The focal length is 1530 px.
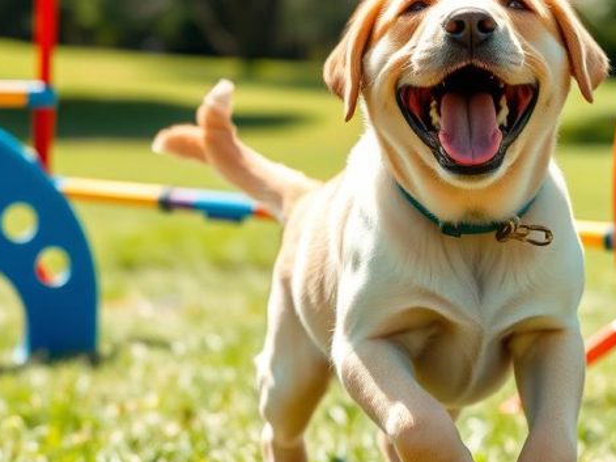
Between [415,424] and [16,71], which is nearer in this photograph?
[415,424]

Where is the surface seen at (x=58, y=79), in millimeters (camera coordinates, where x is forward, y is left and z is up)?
(32644, 5354, 3252)

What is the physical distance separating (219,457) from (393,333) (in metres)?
1.33

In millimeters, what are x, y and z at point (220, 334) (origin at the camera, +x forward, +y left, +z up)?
(6410, 368, -434)

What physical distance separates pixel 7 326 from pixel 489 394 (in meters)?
3.84

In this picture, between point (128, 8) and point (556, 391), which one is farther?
point (128, 8)

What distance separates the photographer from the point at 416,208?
307cm

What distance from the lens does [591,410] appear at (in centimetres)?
496

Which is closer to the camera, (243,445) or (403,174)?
(403,174)

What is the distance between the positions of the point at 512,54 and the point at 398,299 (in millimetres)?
528

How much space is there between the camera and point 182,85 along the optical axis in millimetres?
33120

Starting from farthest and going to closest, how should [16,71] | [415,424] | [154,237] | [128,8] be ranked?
[128,8] → [16,71] → [154,237] → [415,424]

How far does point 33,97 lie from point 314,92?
2584 cm

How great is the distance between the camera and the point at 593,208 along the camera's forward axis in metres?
12.3

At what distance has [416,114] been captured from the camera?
2989 millimetres

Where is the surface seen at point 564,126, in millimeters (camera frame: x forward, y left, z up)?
(24212, -4071, 1662)

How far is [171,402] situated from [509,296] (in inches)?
85.7

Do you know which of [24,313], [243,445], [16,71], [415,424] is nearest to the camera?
[415,424]

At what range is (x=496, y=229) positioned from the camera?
9.99ft

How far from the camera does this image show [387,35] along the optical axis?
3022 mm

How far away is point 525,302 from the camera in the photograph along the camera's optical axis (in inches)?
119

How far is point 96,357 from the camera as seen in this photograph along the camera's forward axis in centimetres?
594

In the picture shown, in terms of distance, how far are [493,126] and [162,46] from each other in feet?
149
